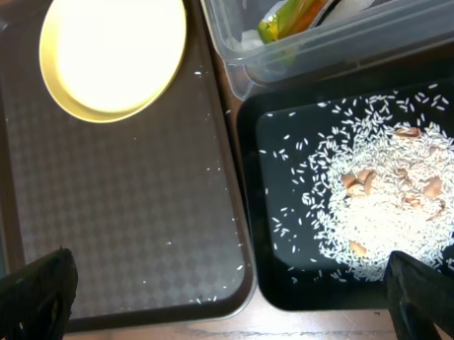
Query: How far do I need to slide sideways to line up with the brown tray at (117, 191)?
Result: 12.3 cm to the left to line up with the brown tray at (117, 191).
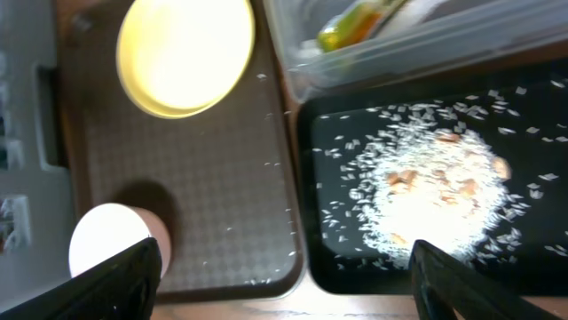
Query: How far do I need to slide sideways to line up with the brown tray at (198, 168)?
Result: 10.3 cm to the left to line up with the brown tray at (198, 168).
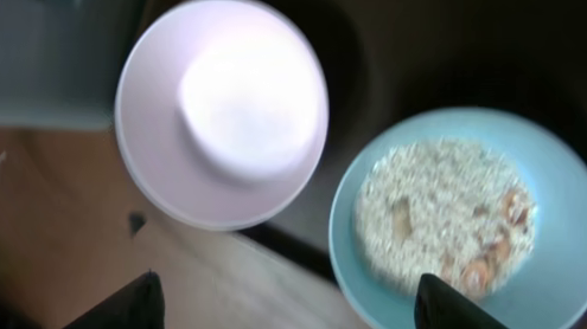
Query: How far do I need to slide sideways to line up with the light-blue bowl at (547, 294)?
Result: 12.7 cm to the right to line up with the light-blue bowl at (547, 294).
